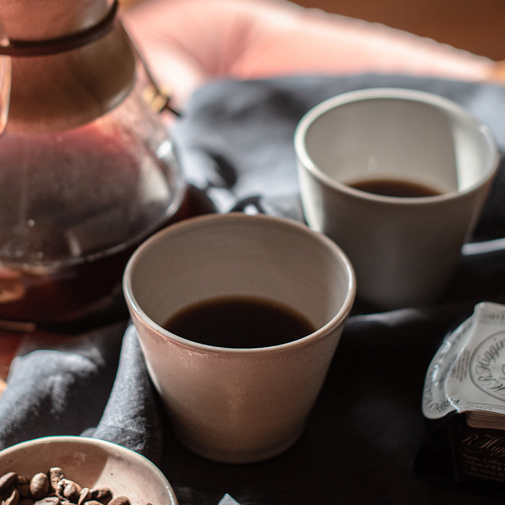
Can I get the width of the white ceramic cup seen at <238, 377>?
I'd put it at 93 mm.
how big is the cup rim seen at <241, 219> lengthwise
85 mm.
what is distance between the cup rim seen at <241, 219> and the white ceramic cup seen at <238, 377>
76 mm or so.
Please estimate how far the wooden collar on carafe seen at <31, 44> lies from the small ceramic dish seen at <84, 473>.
Best guess: 161 mm.
